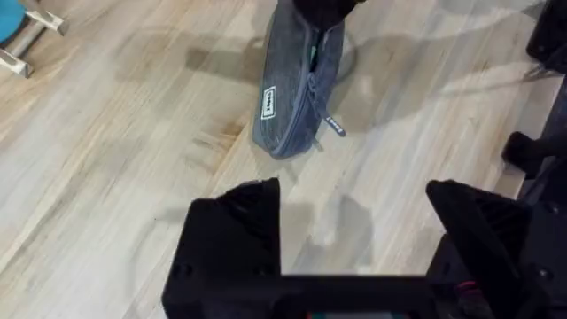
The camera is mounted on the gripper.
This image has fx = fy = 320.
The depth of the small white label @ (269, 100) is 36 centimeters.
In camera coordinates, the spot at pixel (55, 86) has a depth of 39 centimeters.
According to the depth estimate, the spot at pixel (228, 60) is 42 centimeters from the camera.
